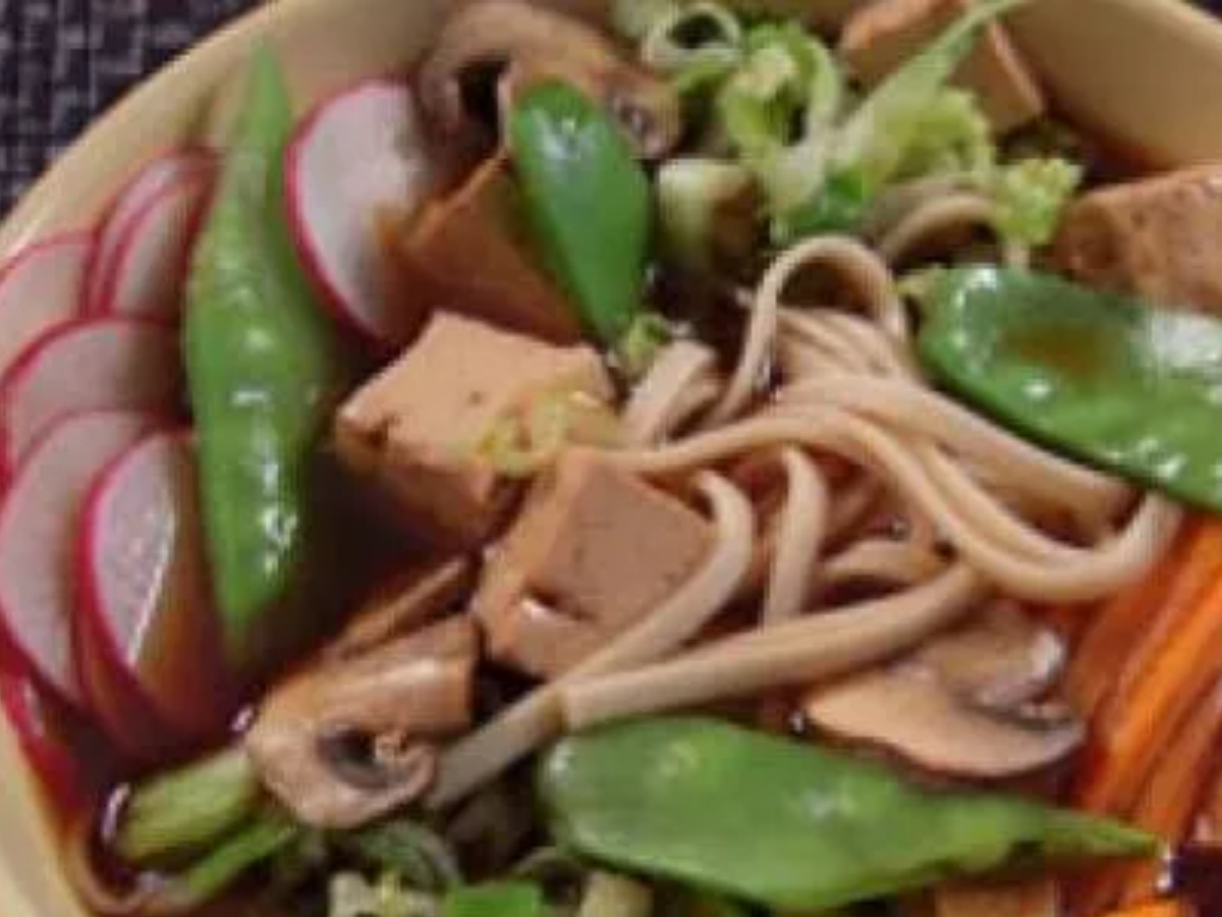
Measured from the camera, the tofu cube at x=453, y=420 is forty-five centimetres away.
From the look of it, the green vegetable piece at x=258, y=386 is forty-five centimetres from the camera.
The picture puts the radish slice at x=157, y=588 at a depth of forty-five centimetres.
